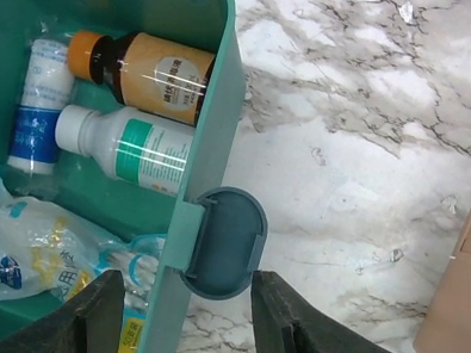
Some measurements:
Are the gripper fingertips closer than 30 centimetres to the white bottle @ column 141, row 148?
Yes.
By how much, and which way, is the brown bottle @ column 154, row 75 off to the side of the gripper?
From here, 2.2 centimetres left.
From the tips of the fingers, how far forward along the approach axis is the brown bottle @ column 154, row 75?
15.2 centimetres from the fingertips.
